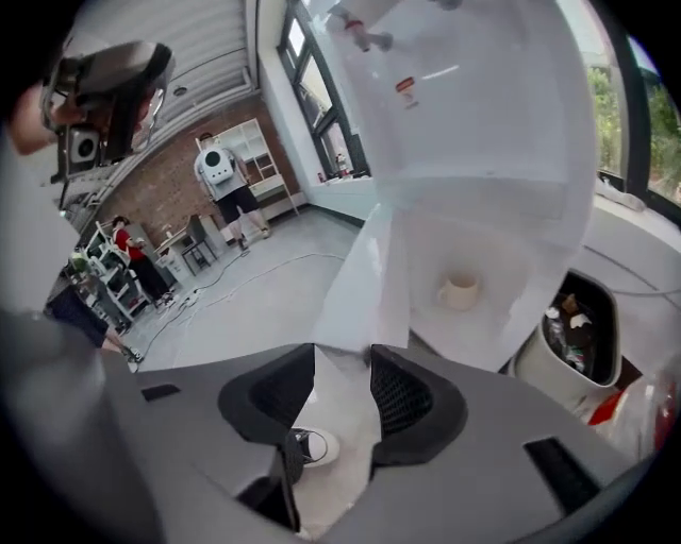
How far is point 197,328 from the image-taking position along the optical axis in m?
0.88

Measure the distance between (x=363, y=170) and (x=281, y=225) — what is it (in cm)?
163.4

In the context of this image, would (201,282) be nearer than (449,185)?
No

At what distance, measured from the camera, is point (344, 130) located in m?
1.17

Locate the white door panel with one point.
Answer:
[367, 287]

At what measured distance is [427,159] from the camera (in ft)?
0.61

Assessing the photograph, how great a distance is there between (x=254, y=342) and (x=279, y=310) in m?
0.20

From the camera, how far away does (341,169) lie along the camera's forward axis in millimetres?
1281

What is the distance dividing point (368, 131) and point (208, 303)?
161.0cm

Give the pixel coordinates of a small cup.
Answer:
[460,291]

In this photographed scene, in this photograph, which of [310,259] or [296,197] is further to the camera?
[296,197]

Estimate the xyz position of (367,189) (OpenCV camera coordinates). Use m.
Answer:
(0.152, -0.474, 0.914)

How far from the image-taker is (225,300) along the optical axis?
107.8cm

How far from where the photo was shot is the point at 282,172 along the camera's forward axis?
8.726 ft

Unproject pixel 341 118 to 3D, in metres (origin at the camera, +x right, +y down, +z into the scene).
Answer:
(-0.013, -1.311, 1.112)

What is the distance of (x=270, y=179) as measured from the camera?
2.39m

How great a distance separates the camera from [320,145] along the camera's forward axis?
1.92 m

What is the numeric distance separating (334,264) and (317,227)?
86.9 cm

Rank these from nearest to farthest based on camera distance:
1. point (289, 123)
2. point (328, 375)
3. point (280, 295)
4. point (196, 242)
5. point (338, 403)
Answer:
1. point (338, 403)
2. point (328, 375)
3. point (280, 295)
4. point (289, 123)
5. point (196, 242)
